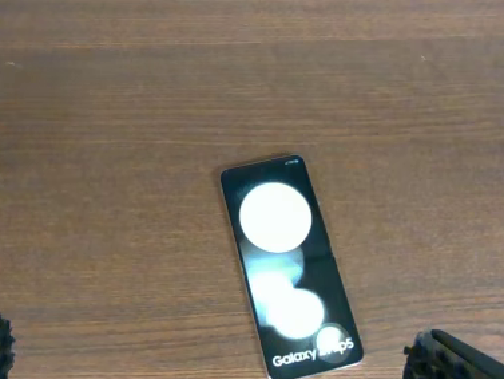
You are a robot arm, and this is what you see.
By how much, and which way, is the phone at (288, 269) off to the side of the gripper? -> From here, 52 mm to the right.
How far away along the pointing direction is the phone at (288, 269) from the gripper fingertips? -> Close to 198 mm.
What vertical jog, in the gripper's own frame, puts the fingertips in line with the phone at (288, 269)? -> Go 121 mm down.
